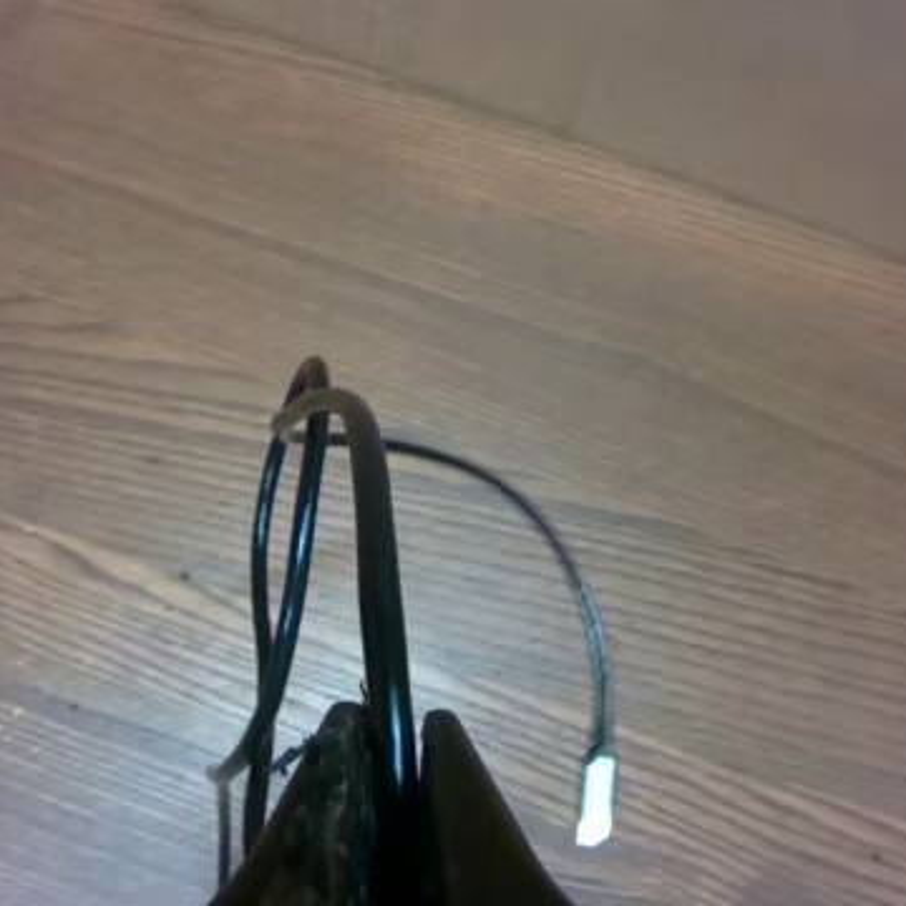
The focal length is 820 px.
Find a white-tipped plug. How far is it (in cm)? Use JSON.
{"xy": [597, 816], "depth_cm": 39.8}
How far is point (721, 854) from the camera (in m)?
0.400
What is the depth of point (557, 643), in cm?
42.9
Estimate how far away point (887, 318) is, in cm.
54.9
